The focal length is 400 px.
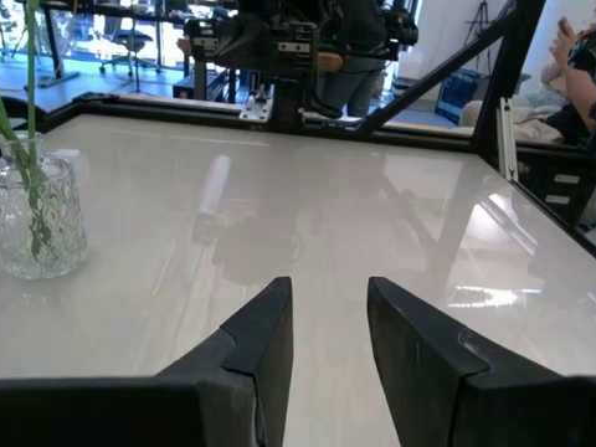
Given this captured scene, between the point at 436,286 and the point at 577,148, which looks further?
the point at 577,148

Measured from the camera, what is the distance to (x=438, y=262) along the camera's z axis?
1.377 feet

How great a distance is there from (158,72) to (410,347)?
16.375 ft

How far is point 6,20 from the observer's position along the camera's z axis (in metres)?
4.047

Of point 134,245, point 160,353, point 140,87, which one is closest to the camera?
point 160,353

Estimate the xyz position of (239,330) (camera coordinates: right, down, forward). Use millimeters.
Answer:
(-11, 20, 74)

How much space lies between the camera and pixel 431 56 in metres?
4.839

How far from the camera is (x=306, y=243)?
0.421 m

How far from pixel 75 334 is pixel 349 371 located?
19.5 centimetres

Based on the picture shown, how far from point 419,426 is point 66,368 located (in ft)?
0.835

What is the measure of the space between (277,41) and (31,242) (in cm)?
37.2

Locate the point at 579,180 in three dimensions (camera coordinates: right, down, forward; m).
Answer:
(0.543, -0.083, 0.778)

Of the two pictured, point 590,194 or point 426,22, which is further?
point 426,22

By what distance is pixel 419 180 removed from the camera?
0.617 metres

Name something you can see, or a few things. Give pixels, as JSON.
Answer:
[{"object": "clear glass vase", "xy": [32, 220]}]

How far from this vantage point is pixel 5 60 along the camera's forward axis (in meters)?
4.146

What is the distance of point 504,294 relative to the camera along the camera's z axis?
38.4 cm

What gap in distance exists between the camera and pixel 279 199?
506 millimetres
